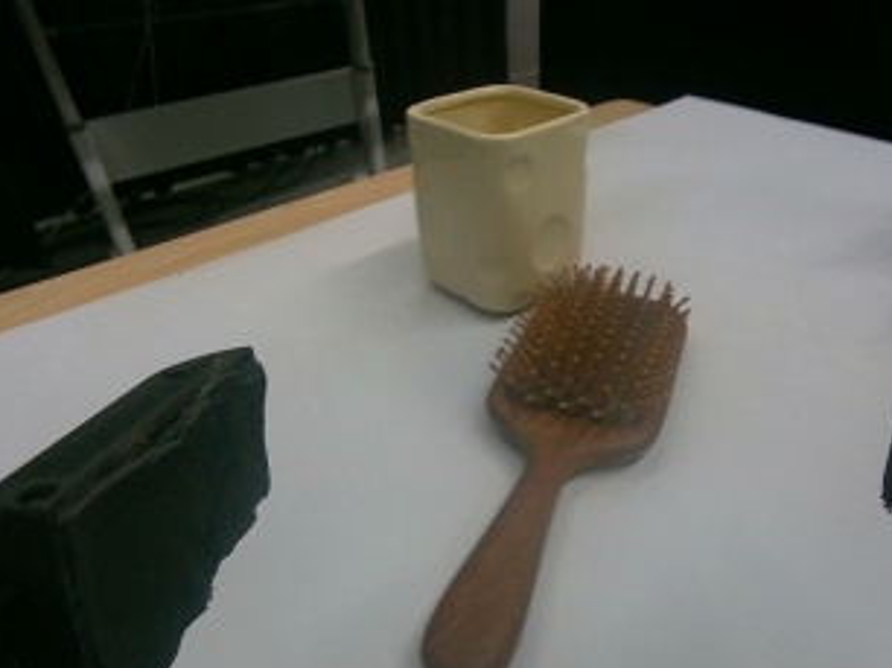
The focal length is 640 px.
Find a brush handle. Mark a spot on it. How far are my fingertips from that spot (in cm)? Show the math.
Where the fingertips would meet: at (572, 361), depth ≈ 11.2 cm
Brush handle: at (476, 625), depth ≈ 20.7 cm
Ahead = object depth - fingertip depth = 20.7 - 11.2 = 9.5 cm
Right of the fingertips ≈ -2.3 cm
Down from the fingertips ≈ 8.8 cm
Straight-line distance = √(ahead² + right² + down²) = √(9.5² + (-2.3)² + 8.8²) = 13.2 cm
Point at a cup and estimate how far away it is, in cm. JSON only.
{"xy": [482, 223], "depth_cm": 34.4}
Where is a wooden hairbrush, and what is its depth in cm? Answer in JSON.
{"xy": [587, 357], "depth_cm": 30.4}
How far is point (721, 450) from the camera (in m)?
0.29
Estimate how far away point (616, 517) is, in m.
0.26
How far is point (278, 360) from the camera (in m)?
0.35
